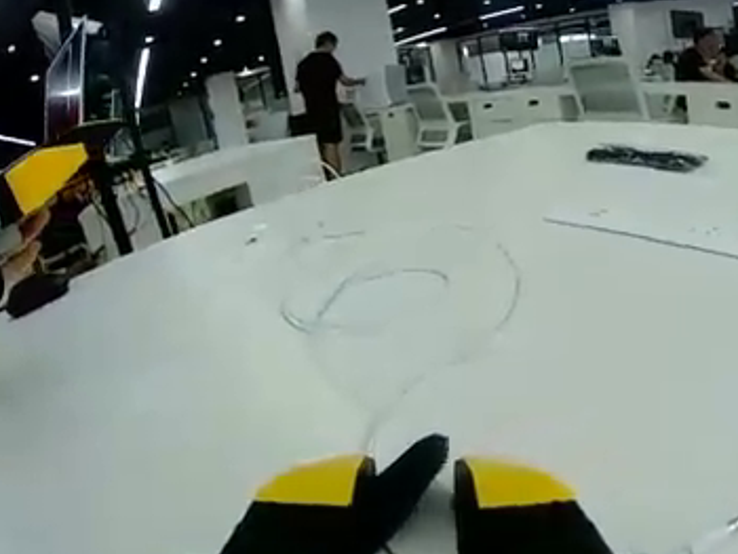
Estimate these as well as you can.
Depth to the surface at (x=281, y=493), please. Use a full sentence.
Seen from the camera, the surface at (x=281, y=493) lies at a depth of 3.8 in.
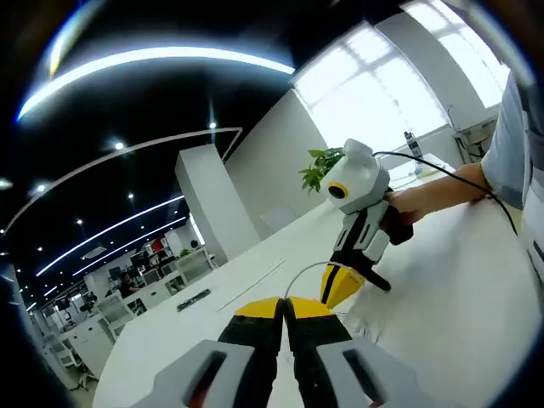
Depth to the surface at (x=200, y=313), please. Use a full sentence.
Seen from the camera, the surface at (x=200, y=313) lies at a depth of 15.6 in.
